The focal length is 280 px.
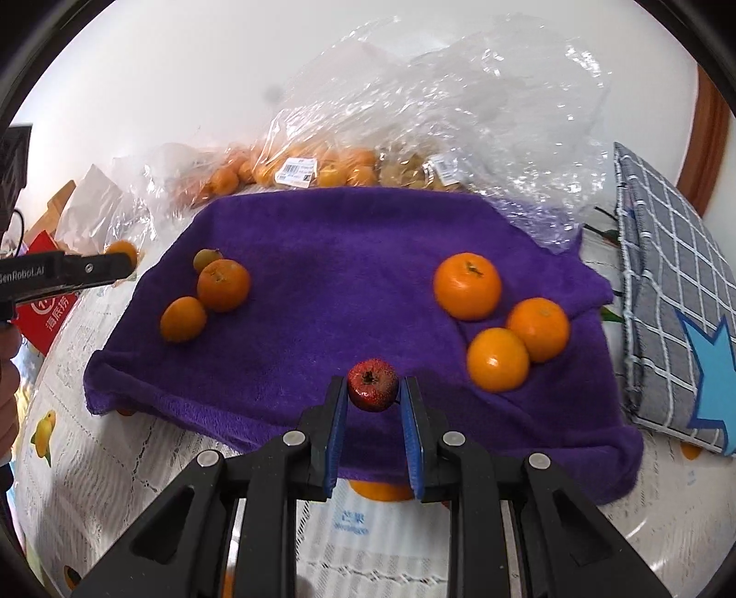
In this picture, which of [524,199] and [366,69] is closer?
[524,199]

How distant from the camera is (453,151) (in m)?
0.22

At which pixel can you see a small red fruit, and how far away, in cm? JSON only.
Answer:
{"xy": [373, 384], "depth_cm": 11.4}

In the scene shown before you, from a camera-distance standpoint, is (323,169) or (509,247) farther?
(323,169)

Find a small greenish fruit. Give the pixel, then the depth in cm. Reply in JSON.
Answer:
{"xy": [206, 259], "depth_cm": 20.3}

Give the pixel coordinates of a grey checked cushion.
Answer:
[667,276]

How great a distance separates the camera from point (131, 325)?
0.16 meters

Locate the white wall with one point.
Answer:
[184, 69]

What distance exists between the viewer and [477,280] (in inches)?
6.05

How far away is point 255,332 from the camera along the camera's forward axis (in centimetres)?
18.1

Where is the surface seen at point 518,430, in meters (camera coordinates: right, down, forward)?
(0.076, 0.062, 0.126)

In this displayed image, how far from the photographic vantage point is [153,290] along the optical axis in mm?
183

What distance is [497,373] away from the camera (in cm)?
13.1

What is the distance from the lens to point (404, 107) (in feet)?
0.85

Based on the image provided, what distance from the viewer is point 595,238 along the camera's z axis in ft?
0.76

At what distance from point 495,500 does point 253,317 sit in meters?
0.18

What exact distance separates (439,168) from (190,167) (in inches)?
12.42

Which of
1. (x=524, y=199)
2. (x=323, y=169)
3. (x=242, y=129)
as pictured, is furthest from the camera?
(x=242, y=129)

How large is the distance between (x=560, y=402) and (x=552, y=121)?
0.21 m

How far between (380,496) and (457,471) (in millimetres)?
75

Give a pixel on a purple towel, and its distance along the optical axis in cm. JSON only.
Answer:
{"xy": [322, 258], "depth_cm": 22.3}

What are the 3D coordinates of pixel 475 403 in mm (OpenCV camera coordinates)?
(55, 48, 140)
